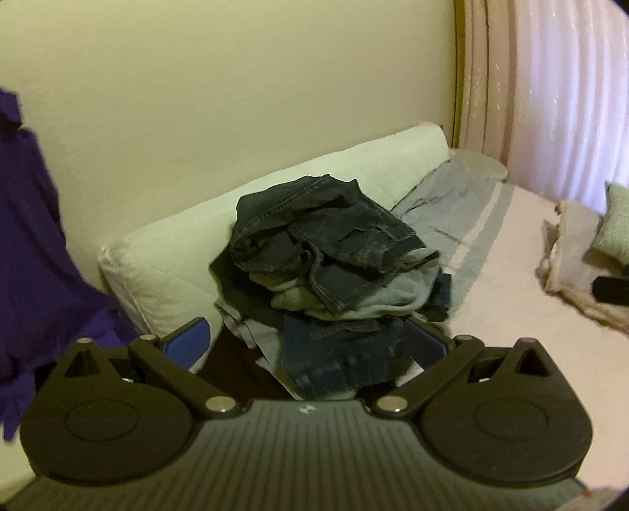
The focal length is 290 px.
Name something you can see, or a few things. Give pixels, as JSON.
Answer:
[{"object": "purple garment", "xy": [35, 252]}, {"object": "green cushion", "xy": [613, 224]}]

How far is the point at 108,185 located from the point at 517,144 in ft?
6.252

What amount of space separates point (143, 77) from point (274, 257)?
0.508m

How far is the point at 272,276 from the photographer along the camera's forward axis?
539 millimetres

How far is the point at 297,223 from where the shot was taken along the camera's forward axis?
56.4 centimetres

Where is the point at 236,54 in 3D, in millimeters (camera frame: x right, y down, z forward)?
(-201, -537, 591)

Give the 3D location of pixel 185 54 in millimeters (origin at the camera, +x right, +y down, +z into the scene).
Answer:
(-304, -490, 505)

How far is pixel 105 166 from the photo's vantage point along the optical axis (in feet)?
1.624

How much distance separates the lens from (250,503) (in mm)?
35

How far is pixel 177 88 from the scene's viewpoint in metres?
0.538

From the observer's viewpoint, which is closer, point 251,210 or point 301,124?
point 251,210

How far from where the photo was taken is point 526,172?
1364 millimetres

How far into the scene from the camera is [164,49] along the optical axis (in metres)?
0.463

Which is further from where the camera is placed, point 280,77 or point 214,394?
point 280,77

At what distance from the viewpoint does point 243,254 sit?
0.542 meters

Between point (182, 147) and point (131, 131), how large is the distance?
139 millimetres

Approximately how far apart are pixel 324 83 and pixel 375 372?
84.9cm

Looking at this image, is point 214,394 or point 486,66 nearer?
point 214,394
